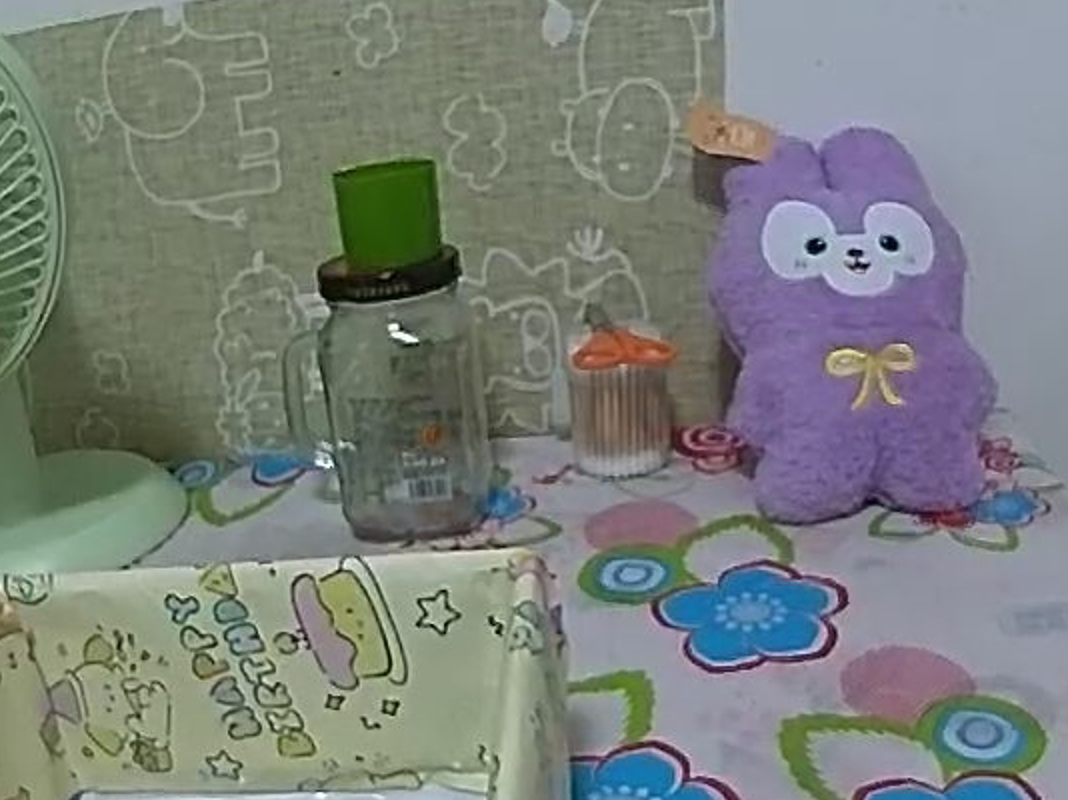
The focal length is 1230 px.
Prompt: If the image were rotated 180 degrees in its own plane, which side of the green lid would the purple plush rabbit be on, left or right?
Response: Left.

Prompt: In a swap of the green lid and the purple plush rabbit, is the green lid's trip across the image toward the right or left?
Response: Right.

